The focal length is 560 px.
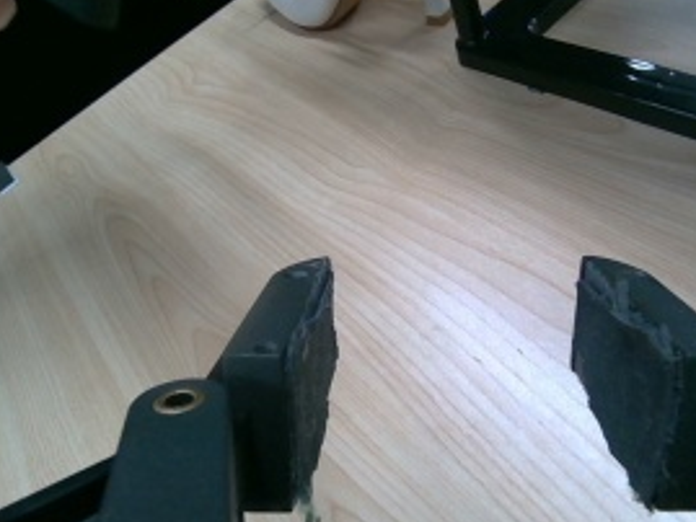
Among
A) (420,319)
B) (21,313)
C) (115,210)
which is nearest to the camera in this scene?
(420,319)

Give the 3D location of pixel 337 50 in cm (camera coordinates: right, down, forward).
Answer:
(-0.6, -15.7, 42.4)

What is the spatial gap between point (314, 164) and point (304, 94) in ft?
0.258

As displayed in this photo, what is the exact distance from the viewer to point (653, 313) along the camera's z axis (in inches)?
2.95

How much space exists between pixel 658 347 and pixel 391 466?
0.164m

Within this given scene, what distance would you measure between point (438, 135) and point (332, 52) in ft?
0.478

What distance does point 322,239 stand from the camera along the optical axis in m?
0.309

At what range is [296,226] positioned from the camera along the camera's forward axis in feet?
1.059

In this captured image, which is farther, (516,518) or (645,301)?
(516,518)

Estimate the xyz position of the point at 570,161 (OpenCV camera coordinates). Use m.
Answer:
(0.111, -0.050, 0.271)

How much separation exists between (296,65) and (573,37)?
0.204 meters

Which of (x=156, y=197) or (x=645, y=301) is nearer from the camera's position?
(x=645, y=301)

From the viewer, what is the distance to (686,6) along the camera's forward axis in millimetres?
305

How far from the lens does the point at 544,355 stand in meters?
0.217

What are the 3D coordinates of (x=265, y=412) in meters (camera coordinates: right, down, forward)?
(-0.010, 0.020, 0.074)

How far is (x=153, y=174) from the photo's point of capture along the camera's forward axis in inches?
16.44

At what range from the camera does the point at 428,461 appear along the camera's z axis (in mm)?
211

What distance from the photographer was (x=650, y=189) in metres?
0.242

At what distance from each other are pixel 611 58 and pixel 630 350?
26.1 centimetres

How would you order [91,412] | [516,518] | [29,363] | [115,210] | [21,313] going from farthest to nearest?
[115,210], [21,313], [29,363], [91,412], [516,518]

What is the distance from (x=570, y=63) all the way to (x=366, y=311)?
0.175m

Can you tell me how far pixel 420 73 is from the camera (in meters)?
0.366

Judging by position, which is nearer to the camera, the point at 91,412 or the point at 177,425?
the point at 177,425
